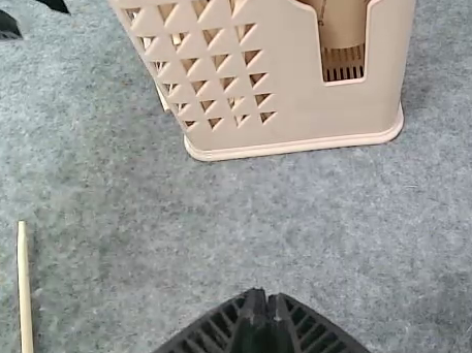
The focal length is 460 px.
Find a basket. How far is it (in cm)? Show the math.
Pixel: (294, 84)
Edge pixels: (149, 70), (404, 70)
Span in the image = 404 − 149 = 255 px
Physical span ≈ 13.5 cm
Distance from the camera = focal length × physical span ÷ span in the image = 460 × 13.5 ÷ 255 = 24.4 cm
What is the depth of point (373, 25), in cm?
22.0
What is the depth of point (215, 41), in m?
0.223
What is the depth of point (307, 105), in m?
0.267
